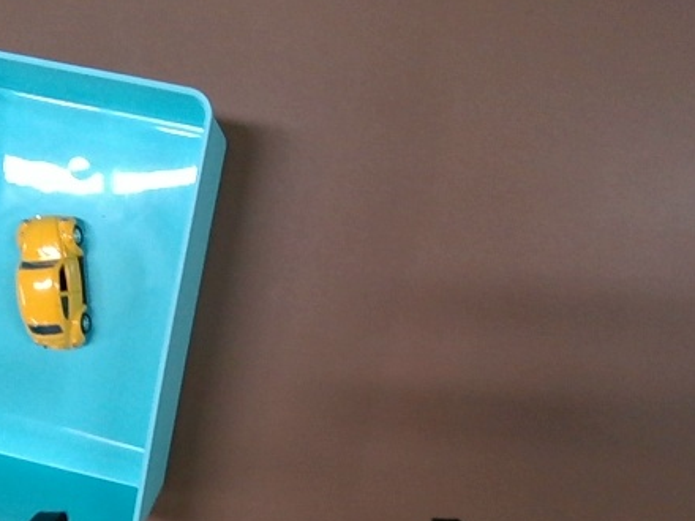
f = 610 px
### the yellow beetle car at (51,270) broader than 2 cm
yes

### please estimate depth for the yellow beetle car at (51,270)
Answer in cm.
That's 45.9 cm.

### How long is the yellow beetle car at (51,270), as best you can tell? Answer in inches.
Looks like 4.0 in.

